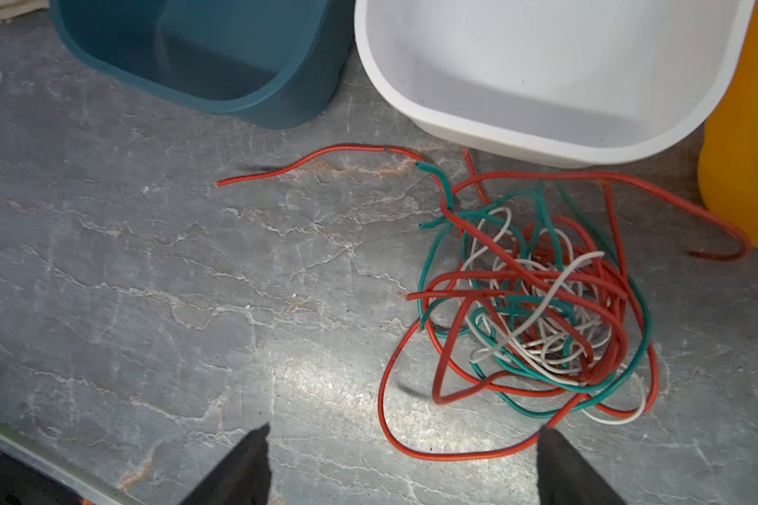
Q1. Which border of the image, right or left, is nearer to the blue tub at <208, 11>?
(A) left
(B) right
A1. A

Q2. If you stood in front of the camera looking at it, would the white bin at <551, 43> be on your right?
(A) yes
(B) no
A2. B

